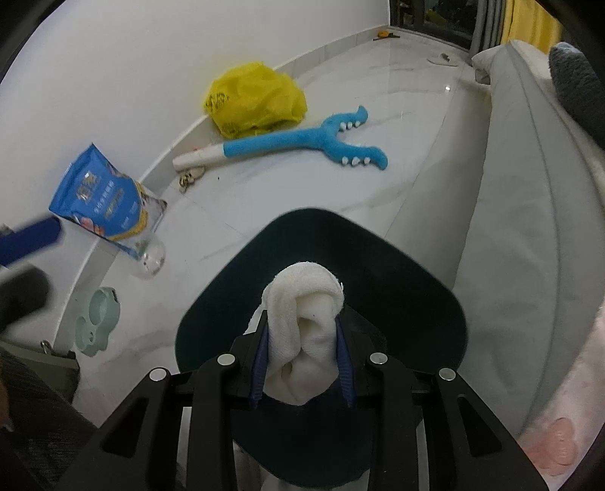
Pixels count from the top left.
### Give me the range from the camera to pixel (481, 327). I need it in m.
0.136 m

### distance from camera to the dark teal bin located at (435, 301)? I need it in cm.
18.4 cm

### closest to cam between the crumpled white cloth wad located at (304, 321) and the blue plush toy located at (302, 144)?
the crumpled white cloth wad

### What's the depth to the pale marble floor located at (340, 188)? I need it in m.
0.571 m

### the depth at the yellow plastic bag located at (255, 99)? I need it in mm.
590 mm

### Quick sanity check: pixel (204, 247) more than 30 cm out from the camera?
yep

